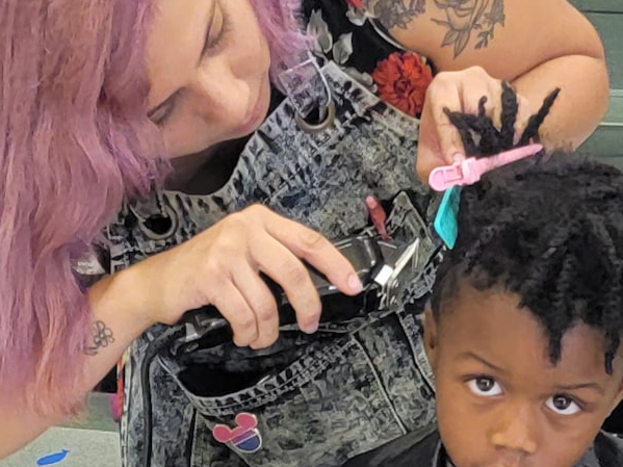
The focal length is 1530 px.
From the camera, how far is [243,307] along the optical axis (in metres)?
0.85

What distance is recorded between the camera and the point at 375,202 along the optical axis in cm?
106

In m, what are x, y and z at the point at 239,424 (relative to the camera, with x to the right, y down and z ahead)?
(-0.05, 0.14, 1.10)

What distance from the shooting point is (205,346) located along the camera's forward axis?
109 cm

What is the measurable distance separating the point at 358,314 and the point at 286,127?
0.14 metres

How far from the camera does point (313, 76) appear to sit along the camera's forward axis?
1021mm

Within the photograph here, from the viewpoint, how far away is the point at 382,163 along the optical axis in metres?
1.06

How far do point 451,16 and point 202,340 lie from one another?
0.29m

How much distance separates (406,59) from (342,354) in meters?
0.21

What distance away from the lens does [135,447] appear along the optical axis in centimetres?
115

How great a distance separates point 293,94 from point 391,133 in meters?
0.08

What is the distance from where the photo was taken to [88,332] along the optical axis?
91cm

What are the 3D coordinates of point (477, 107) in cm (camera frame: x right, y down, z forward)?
(10, -8, 92)

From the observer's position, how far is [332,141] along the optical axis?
1054mm

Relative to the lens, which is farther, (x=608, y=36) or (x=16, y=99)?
(x=608, y=36)

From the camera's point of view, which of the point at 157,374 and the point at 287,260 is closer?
the point at 287,260

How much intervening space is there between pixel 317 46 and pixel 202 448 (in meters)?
0.31

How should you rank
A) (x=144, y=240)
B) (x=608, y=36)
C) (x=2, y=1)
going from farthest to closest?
1. (x=608, y=36)
2. (x=144, y=240)
3. (x=2, y=1)

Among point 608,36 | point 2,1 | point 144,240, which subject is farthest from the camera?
point 608,36

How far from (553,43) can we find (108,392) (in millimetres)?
767

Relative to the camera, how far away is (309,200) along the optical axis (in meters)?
1.06

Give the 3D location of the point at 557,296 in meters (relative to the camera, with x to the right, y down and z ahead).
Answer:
(0.14, 0.04, 0.86)

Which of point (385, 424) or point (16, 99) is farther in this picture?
point (385, 424)
